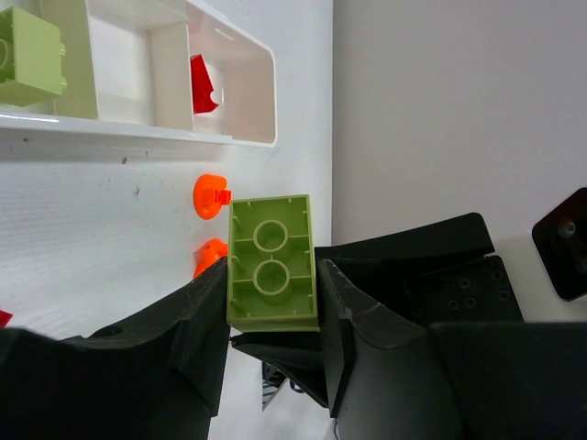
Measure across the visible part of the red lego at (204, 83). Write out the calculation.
True span ~ 4.8 cm
Edges: (203, 56), (206, 112)
Span in the image = sqrt((206 - 203)**2 + (112 - 56)**2) = 56 px
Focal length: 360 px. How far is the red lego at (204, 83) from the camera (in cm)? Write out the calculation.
Depth = focal length * true span / span in the image = 360 * 4.8 / 56 = 30.9 cm
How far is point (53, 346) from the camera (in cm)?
3.9
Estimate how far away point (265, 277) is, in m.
0.134
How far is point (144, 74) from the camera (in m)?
0.280
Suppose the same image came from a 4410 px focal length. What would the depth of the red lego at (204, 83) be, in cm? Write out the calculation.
Depth = focal length * true span / span in the image = 4410 * 4.8 / 56 = 378.0 cm
